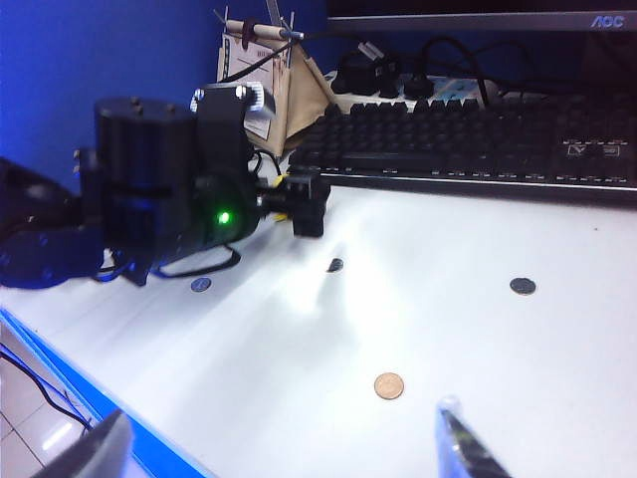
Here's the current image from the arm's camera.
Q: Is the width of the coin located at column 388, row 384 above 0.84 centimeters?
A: Yes
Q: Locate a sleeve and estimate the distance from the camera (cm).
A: No sleeve in view, so I can't say.
